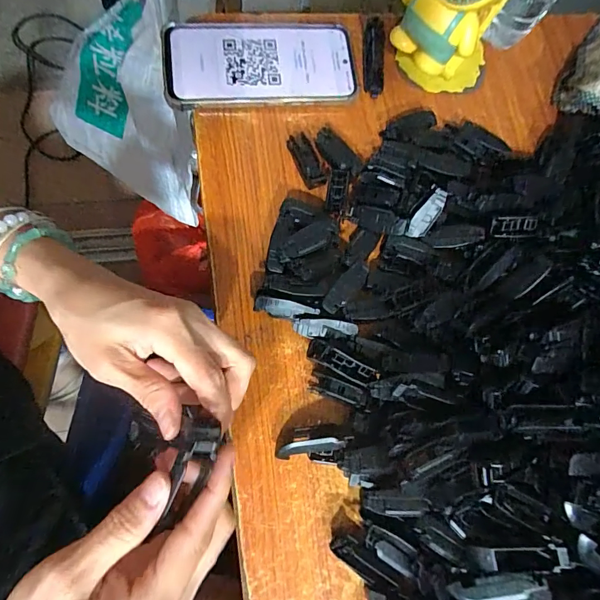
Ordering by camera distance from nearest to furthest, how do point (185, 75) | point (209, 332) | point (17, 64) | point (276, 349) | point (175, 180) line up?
point (209, 332), point (276, 349), point (185, 75), point (175, 180), point (17, 64)

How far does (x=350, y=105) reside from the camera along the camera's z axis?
0.378 m

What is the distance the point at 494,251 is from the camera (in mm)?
327

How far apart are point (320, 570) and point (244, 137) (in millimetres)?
343

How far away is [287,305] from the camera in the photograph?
310 millimetres

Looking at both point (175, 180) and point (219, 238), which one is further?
point (175, 180)

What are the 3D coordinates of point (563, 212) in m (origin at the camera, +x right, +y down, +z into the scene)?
(0.215, -0.071, 0.347)

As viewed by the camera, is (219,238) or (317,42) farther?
(317,42)

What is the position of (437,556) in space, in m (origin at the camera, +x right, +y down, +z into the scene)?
(0.089, 0.167, 0.267)

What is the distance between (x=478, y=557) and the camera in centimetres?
25.7

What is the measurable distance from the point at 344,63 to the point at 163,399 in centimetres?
33.0

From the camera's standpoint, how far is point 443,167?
1.141 feet

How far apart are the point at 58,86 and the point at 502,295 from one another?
1.139 m

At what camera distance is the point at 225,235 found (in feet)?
1.103

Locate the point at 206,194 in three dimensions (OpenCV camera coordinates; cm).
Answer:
(-7.6, -8.5, 33.9)

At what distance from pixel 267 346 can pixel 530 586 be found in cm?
22.0

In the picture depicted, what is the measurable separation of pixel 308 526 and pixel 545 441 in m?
0.168

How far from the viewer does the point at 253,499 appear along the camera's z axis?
11.23 inches

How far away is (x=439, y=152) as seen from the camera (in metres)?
0.358

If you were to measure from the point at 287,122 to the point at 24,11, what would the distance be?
1.143 m

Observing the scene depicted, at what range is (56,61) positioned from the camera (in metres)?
1.018

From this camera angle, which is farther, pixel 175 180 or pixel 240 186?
pixel 175 180

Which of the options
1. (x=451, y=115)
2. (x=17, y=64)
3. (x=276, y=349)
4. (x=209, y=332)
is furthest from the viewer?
(x=17, y=64)
